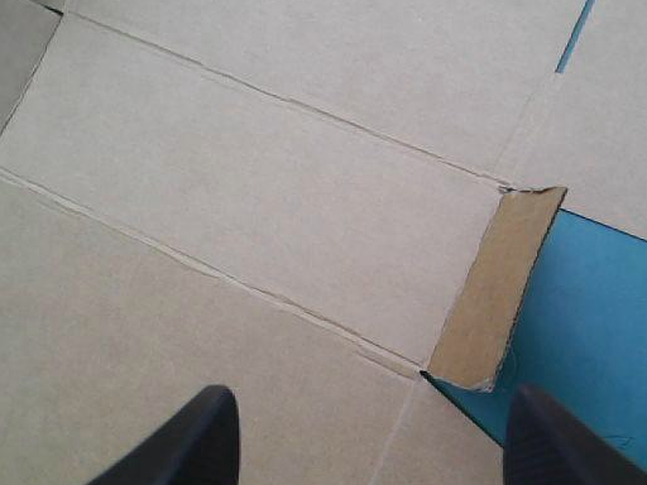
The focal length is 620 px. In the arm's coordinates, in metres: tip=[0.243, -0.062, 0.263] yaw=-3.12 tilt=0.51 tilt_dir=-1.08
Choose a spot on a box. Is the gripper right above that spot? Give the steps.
Box: pixel (276, 220)
Going straight down, the gripper lands at: (446, 375)
Gap right in the picture ≈ -0.094 m
Gap up in the picture ≈ 0.074 m
Picture right, in the arm's axes = (cos(yaw), sin(yaw)) = (cos(-3.12), sin(-3.12)) = (-1.000, -0.022)
Picture up, in the arm's axes = (-sin(yaw), cos(yaw)) = (0.022, -1.000)
Move = gap right × picture right + gap up × picture up = -0.094 × (-1.000, -0.022) + 0.074 × (0.022, -1.000) = (0.096, -0.072) m
Target = tip + move = (0.243, -0.062) + (0.096, -0.072) = (0.339, -0.134) m
Length of the move = √(0.096² + (-0.072)²) = 0.120 m
Lined up (within 0.02 m)? 0.120 ≥ 0.02, so no
